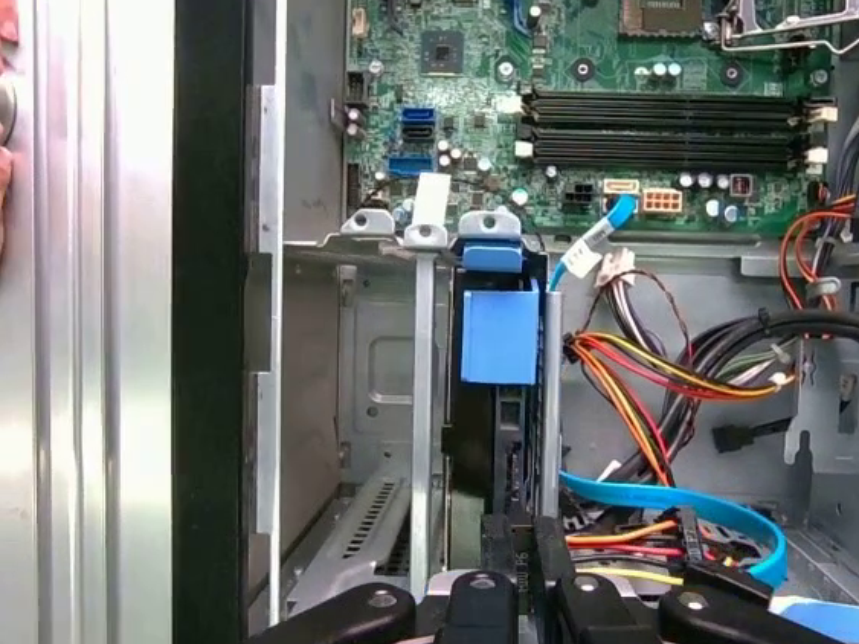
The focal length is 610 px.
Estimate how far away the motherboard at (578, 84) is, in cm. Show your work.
True span ≈ 24.6 cm
Endpoints: (347, 81), (828, 88)
Span in the image = √((828 − 347)² + (88 − 81)²) = 481 px
Depth = focal length × true span / span in the image = 610 × 24.6 / 481 = 31.2 cm
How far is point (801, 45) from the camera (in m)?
0.294
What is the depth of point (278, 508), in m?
0.166
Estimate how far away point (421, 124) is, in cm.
30.9
